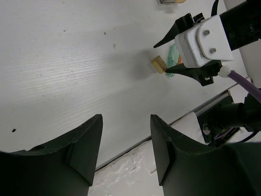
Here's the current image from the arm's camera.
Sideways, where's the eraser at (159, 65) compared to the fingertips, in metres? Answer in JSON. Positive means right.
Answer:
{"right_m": 0.065}
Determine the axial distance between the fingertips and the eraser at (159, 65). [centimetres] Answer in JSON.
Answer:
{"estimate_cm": 18.7}
